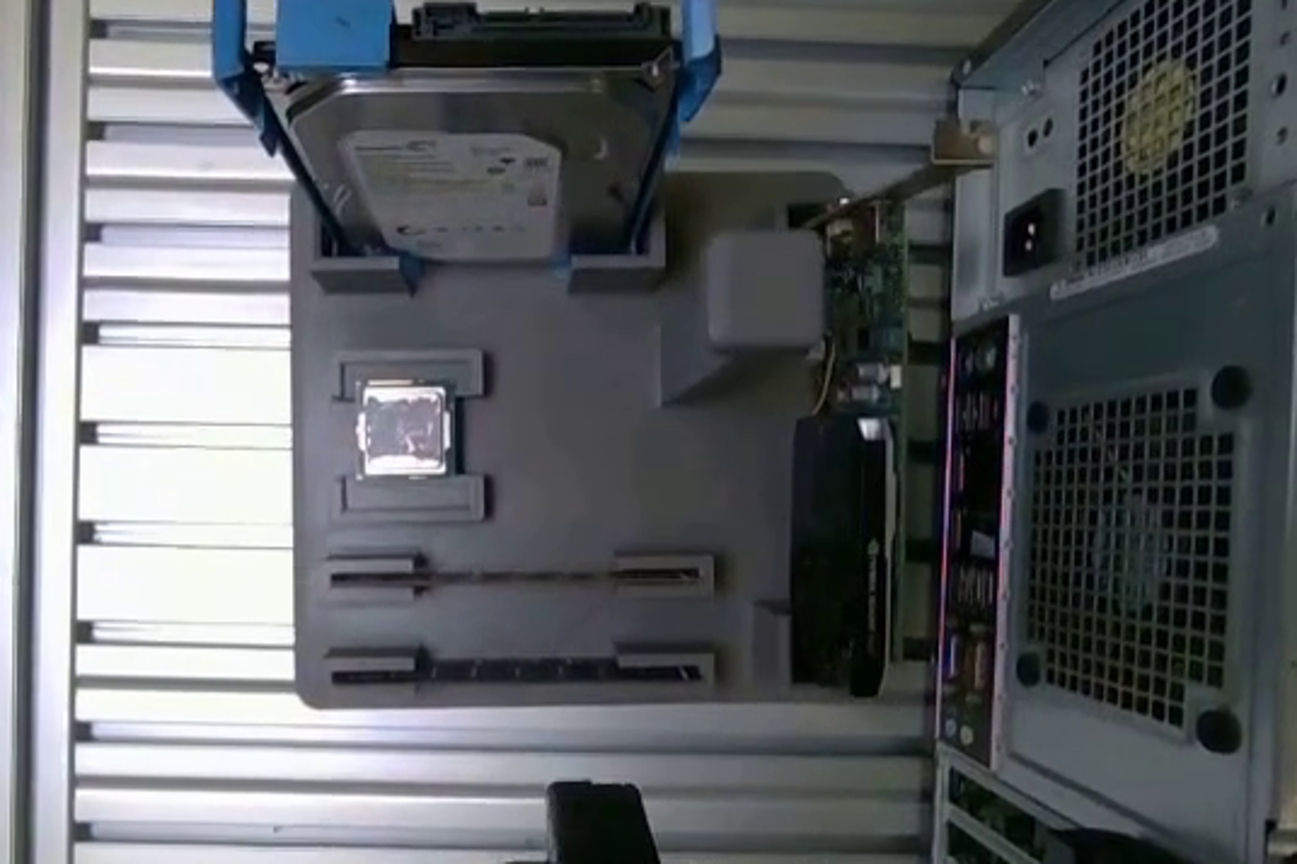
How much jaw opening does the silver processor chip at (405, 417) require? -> It's about 3.5 cm across.
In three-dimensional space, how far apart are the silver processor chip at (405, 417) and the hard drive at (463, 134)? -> 12.9 cm or so.
